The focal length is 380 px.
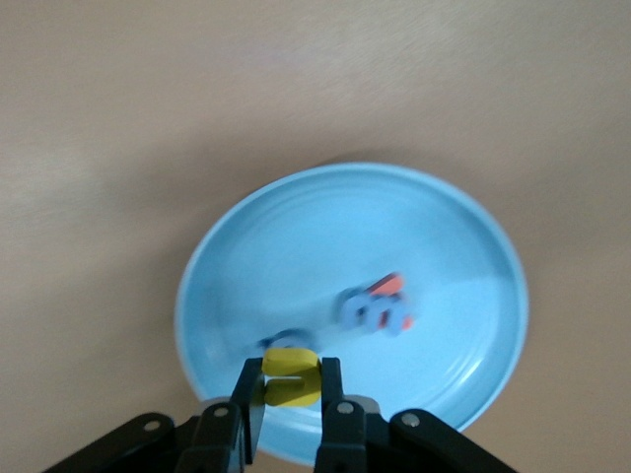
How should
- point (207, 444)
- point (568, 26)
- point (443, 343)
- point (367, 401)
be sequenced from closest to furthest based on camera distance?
1. point (207, 444)
2. point (367, 401)
3. point (568, 26)
4. point (443, 343)

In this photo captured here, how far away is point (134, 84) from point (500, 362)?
25.8 cm

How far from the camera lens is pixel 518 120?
20.4 centimetres

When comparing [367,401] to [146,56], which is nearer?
[367,401]

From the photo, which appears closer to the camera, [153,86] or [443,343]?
[153,86]

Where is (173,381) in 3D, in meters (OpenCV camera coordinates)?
(-0.097, 0.097, 0.255)

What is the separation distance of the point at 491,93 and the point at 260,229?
0.144m

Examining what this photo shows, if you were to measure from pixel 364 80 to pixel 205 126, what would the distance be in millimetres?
88

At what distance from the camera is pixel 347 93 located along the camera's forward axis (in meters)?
0.200

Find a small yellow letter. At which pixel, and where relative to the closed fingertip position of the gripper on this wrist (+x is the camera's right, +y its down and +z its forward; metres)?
[290,363], offset (0.000, -0.012, -0.018)

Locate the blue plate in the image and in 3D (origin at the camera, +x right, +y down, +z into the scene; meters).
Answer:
[325,236], at (0.005, -0.001, 0.220)

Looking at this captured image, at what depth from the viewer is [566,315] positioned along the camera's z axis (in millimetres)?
241

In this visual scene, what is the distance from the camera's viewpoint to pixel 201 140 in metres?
0.207

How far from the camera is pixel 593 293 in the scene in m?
0.236

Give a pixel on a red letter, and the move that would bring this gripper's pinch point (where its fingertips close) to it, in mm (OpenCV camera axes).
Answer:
[378, 307], offset (47, -18, 66)

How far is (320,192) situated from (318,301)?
0.068 m

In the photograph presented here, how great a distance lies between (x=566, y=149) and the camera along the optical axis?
20.9 centimetres

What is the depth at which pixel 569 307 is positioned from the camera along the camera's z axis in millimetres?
239

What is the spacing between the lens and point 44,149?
0.207 meters

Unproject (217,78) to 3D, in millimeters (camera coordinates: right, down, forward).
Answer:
(-52, -83, 197)
